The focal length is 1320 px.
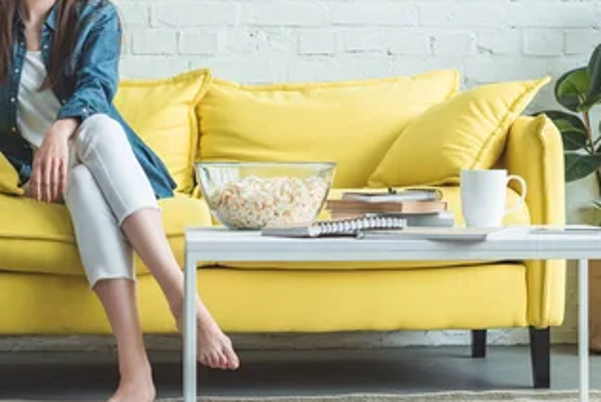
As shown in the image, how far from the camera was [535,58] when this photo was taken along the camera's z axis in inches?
149

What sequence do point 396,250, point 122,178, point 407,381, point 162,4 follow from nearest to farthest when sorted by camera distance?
point 396,250 → point 122,178 → point 407,381 → point 162,4

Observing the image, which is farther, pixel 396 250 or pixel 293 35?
pixel 293 35

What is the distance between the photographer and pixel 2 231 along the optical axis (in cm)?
273

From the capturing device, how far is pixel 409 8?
3746 mm

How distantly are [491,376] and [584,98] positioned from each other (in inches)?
33.0

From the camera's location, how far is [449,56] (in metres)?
3.77

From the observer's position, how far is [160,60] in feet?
12.1

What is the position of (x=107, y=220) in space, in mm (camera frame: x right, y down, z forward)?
(-377, 37, 2583)

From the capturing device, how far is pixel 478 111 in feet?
10.2

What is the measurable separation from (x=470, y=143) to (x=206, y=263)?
0.70 meters

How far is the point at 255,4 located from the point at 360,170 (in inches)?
26.1

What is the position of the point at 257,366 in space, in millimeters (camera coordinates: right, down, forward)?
(-108, 417, 3353)

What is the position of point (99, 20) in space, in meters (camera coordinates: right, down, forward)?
(-0.44, -0.40, 2.90)

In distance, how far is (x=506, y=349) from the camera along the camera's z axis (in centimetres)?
370

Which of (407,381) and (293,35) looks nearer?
(407,381)

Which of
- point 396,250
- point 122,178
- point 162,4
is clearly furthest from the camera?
point 162,4

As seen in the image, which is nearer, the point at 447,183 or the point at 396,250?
the point at 396,250

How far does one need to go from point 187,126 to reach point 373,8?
707mm

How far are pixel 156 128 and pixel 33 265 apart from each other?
688 millimetres

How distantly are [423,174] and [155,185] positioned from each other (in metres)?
0.65

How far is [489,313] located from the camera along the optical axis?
113 inches

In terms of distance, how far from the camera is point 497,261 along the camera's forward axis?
2875 millimetres
